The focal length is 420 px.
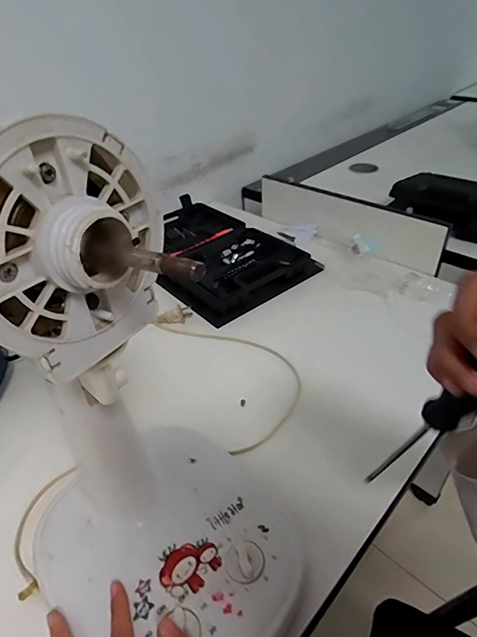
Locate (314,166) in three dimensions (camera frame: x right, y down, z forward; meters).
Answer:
(0.267, -0.532, 1.463)

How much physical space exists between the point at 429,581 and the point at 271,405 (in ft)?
2.629

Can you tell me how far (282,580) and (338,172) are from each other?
1.062 meters

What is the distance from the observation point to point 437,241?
0.690 meters

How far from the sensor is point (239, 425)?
50.0 cm

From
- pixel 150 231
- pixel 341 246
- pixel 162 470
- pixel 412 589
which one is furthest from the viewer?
pixel 412 589

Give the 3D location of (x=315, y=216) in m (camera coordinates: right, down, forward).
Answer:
(0.154, -0.203, 0.828)

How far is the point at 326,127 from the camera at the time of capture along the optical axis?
129.3 cm

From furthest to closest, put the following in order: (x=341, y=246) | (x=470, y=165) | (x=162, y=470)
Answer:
1. (x=470, y=165)
2. (x=341, y=246)
3. (x=162, y=470)

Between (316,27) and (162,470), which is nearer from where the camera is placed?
(162,470)

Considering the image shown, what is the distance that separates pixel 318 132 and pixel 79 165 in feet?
4.265

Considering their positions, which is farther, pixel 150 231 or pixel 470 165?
pixel 470 165

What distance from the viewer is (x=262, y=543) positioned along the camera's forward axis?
0.339 meters

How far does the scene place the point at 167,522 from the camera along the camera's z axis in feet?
1.165

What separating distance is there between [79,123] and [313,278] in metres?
0.611

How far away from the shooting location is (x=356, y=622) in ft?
3.037

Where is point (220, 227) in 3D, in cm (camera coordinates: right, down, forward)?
(-3.7, -18.7, 85.9)

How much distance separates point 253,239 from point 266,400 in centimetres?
38.3

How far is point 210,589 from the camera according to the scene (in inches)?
12.37

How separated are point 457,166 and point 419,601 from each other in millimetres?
1139

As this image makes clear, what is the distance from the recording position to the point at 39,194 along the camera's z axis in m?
0.165

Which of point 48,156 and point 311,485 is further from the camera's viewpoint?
point 311,485

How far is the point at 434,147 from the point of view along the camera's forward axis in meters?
1.157
